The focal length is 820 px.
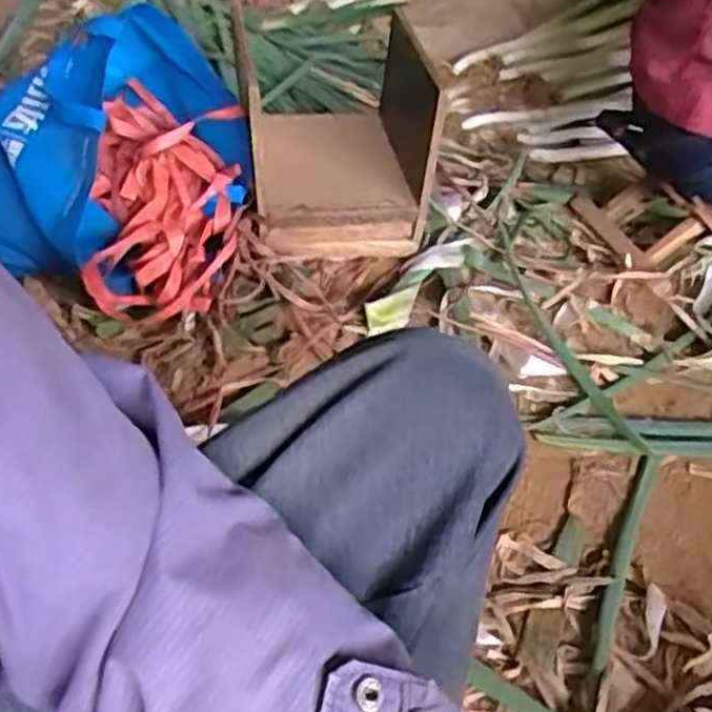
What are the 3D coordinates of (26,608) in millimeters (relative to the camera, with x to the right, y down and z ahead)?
(-104, 80, 265)

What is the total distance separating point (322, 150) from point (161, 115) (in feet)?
0.80

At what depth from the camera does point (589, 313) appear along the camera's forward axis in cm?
113.2

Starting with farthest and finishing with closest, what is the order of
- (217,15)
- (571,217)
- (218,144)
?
1. (217,15)
2. (571,217)
3. (218,144)

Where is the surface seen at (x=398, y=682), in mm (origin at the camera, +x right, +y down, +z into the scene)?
(16, 123, 310)

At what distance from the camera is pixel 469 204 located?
1.26 metres

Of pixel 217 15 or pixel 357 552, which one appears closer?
pixel 357 552

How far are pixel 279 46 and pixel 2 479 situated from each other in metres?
1.34

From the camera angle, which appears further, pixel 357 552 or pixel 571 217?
pixel 571 217

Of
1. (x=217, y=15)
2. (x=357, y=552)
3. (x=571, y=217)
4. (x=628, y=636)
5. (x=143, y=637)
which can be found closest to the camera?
(x=143, y=637)

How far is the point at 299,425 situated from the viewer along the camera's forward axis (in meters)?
0.40

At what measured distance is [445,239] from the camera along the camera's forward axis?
1206 mm

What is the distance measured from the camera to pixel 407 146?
1.21 meters

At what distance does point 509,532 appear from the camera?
2.851 ft

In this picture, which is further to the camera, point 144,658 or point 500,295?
point 500,295

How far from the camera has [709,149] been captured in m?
1.01

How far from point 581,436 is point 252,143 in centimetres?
56.0

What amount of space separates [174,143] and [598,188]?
0.72 m

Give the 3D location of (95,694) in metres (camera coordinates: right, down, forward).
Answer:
(-0.095, 0.123, 0.304)

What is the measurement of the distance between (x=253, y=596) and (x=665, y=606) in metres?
0.62

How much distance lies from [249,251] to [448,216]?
0.33 m

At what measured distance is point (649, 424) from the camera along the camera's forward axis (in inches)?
38.94

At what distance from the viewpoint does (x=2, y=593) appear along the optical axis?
0.842 ft
